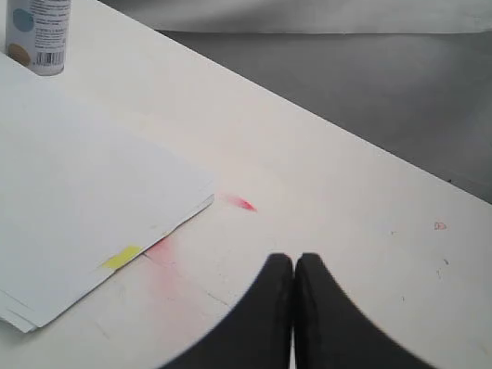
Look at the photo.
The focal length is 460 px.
gripper lateral delta to the paper located at (70, 192) = 175 millimetres to the left
TCP approach offset of the paper located at (70, 192) = 249 millimetres
